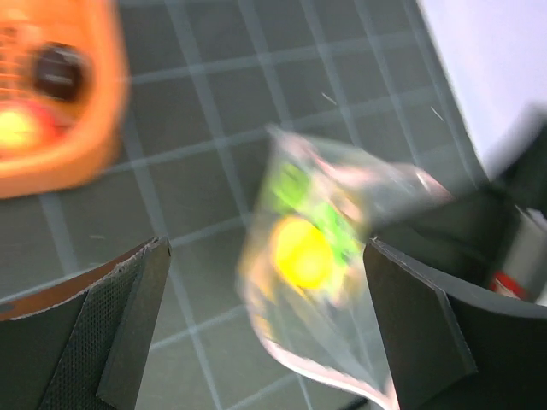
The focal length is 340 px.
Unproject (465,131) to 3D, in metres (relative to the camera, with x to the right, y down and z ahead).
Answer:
(0.351, -0.139, 0.611)

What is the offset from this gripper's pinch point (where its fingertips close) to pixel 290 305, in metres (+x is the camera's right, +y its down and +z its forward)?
(0.024, 0.113, 0.298)

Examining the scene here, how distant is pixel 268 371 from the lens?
1.411ft

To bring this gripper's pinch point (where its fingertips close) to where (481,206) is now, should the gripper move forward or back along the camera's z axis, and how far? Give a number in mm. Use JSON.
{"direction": "forward", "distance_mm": 29}

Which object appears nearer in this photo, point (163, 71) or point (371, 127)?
point (163, 71)

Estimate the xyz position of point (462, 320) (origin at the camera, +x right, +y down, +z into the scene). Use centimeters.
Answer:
(4.3, 2.6, 7.5)

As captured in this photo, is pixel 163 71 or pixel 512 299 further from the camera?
pixel 163 71

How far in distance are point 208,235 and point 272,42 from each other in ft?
1.00

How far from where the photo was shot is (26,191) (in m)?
0.34

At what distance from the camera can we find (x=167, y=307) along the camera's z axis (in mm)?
402

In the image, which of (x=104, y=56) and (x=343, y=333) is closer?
(x=104, y=56)

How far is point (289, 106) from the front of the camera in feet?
1.64

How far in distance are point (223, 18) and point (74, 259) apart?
0.38m

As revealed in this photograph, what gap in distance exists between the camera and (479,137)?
0.62 meters

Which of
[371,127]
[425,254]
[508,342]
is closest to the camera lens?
[508,342]

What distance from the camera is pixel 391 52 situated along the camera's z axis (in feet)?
1.91

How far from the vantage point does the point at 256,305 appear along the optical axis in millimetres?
437

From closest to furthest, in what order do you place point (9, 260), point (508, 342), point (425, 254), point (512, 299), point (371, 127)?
point (508, 342) → point (512, 299) → point (425, 254) → point (9, 260) → point (371, 127)

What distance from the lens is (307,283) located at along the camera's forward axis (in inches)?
15.60

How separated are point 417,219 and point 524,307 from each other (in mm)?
133

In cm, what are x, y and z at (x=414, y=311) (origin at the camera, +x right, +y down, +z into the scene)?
(4.2, 3.1, 10.0)

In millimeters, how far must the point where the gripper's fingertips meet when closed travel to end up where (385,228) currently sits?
100

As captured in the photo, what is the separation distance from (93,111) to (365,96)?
1.394ft

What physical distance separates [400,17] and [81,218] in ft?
2.02

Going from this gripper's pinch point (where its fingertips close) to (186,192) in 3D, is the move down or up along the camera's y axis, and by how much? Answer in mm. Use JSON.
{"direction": "up", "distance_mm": 36}

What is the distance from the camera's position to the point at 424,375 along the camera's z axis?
0.09m

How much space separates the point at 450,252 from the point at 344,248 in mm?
218
